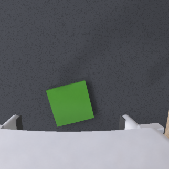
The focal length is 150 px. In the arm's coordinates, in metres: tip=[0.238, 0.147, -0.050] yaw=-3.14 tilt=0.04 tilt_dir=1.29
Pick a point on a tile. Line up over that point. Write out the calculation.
Tile: pixel (70, 103)
Going straight down, the gripper lands at: (71, 112)
Gap right in the image ≈ -0.001 m
Gap up in the image ≈ 0.013 m
Image right, in the arm's axes = (cos(yaw), sin(yaw)) = (cos(-3.14), sin(-3.14)) = (-1.000, -0.002)
Image up, in the arm's axes = (-sin(yaw), cos(yaw)) = (0.002, -1.000)
Move = gap right × image right + gap up × image up = -0.001 × (-1.000, -0.002) + 0.013 × (0.002, -1.000) = (0.001, -0.013) m
Target = tip + move = (0.238, 0.147) + (0.001, -0.013) = (0.239, 0.134) m
Length of the move = √(0.001² + (-0.013)²) = 0.013 m
Lined up to begin with (within 0.02 m)? 0.013 < 0.02, so yes
